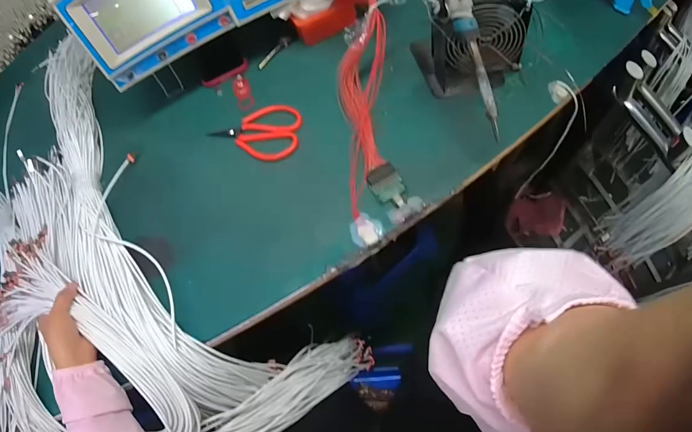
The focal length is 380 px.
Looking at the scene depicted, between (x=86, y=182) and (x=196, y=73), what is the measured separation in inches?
9.29

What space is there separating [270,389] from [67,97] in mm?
590

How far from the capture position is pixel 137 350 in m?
0.341

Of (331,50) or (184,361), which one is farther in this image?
(331,50)

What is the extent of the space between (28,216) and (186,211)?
1.007 feet

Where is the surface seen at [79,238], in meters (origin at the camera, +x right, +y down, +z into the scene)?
(-0.347, 0.033, 0.405)

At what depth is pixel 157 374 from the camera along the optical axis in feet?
1.111

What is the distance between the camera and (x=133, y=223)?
1.448 ft

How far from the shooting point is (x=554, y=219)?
1.054 metres

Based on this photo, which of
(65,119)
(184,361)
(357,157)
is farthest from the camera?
(65,119)

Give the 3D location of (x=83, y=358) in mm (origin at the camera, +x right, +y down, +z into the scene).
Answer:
(-279, 164, 318)

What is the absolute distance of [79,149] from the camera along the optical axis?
1.515 ft

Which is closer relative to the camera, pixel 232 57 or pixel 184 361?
pixel 184 361

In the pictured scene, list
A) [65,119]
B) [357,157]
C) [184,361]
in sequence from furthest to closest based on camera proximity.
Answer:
[65,119], [357,157], [184,361]

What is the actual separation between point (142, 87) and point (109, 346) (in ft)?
1.382

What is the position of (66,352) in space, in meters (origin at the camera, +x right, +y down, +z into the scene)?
(-0.297, 0.158, 0.309)

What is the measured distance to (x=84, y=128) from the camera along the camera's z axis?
483 millimetres

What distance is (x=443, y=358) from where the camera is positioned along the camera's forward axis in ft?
0.489

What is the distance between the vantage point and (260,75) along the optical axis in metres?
0.508

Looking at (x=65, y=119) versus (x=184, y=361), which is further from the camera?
(x=65, y=119)

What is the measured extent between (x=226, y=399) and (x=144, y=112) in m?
0.449

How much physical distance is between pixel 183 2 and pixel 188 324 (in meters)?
0.393

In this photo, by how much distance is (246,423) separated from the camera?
41.7 cm
